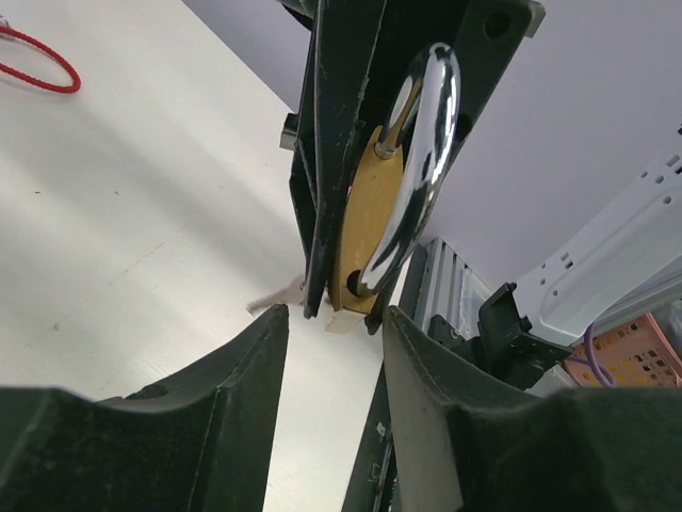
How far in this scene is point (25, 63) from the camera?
34.9cm

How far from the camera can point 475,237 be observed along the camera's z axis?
0.730m

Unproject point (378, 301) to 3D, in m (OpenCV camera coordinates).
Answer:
(0.012, 0.014, 0.146)

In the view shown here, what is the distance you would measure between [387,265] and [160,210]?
1.002 ft

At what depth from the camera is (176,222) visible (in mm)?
362

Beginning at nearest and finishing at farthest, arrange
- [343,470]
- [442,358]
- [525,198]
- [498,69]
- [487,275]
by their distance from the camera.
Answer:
[442,358] → [498,69] → [343,470] → [525,198] → [487,275]

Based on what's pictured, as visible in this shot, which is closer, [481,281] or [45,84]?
[45,84]

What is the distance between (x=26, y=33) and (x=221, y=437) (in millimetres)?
464

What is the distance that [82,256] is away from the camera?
289mm

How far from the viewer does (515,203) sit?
680 millimetres

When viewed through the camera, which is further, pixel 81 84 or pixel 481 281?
pixel 481 281

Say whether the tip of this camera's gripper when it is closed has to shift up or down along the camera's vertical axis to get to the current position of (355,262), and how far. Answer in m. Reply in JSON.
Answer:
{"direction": "up", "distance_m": 0.018}

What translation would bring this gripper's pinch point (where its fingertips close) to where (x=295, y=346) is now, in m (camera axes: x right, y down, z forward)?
(-0.040, 0.057, 0.226)

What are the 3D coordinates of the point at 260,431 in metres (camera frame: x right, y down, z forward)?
(-0.021, 0.042, 0.102)

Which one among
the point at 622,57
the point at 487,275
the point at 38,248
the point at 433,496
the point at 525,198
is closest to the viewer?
the point at 433,496

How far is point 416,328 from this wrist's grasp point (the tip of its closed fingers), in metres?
0.039

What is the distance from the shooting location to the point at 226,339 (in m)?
0.330

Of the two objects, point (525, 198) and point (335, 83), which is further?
point (525, 198)

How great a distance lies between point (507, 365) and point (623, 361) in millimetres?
476

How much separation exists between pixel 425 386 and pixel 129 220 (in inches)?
12.61

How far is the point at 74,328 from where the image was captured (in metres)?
0.259

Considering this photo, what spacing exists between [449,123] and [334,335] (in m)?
0.350

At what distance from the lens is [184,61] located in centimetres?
51.6

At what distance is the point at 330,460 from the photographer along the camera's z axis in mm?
332

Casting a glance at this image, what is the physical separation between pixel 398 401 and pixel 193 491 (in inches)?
2.41

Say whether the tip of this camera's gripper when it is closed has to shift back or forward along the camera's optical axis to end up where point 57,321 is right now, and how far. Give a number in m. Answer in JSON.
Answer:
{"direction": "forward", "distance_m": 0.105}

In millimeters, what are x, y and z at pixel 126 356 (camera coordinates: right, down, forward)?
(-143, 62, 271)
